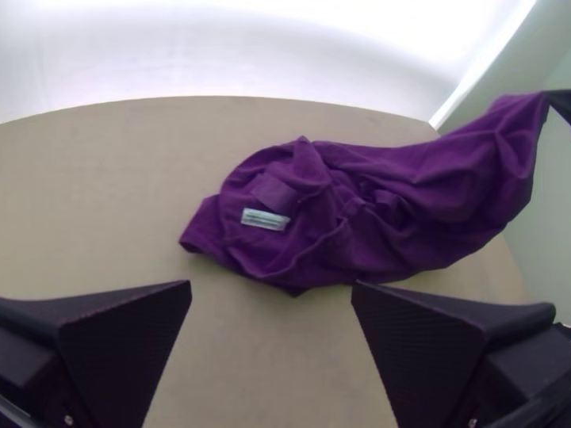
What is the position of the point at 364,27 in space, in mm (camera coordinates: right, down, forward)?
(173, -397, 467)

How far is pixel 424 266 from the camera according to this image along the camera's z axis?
31.8 centimetres

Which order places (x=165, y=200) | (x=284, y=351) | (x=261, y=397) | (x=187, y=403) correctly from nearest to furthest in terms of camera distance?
(x=187, y=403) → (x=261, y=397) → (x=284, y=351) → (x=165, y=200)

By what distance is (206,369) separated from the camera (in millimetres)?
220

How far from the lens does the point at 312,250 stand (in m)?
0.266

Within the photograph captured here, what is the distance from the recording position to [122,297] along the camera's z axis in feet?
0.207

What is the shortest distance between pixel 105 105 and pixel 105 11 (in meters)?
0.158

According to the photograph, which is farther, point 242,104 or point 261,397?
point 242,104

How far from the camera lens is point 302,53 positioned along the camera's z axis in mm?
486

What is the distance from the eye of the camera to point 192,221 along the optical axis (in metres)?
0.275

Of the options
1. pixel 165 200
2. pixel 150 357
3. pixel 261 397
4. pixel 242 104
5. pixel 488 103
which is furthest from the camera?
pixel 488 103

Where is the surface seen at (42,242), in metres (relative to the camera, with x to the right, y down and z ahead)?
(-0.267, 0.031, 0.212)

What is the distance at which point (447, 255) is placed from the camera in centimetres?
31.2

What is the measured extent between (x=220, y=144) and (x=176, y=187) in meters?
0.101

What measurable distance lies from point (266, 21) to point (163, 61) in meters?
0.192

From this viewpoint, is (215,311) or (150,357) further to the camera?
(215,311)

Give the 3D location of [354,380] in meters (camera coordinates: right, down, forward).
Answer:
(0.081, 0.188, 0.262)

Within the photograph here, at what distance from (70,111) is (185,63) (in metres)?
0.214

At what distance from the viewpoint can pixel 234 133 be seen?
1.317ft

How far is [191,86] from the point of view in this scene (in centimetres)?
45.1

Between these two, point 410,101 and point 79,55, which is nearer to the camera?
point 79,55

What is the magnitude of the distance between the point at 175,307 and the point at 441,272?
44.7cm

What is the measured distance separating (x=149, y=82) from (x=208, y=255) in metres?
0.340
